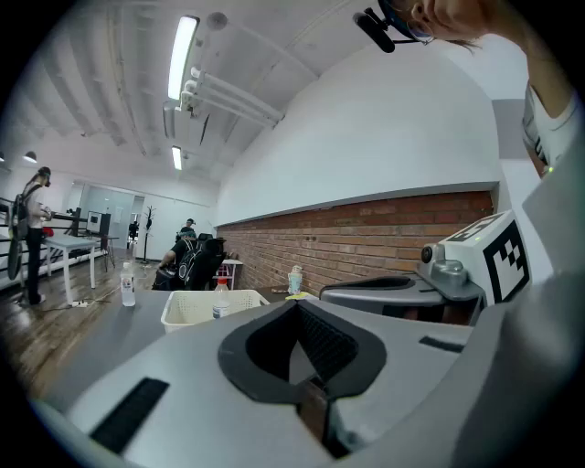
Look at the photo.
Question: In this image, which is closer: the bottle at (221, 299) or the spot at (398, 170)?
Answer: The bottle at (221, 299)

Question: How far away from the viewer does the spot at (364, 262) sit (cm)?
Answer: About 74.9 cm

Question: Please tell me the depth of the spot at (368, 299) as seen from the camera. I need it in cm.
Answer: About 9.7 cm

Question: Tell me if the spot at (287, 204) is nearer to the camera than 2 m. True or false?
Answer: True

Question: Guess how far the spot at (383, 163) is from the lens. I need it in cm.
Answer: About 60.1 cm

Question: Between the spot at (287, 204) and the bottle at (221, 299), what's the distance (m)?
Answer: About 0.921 m

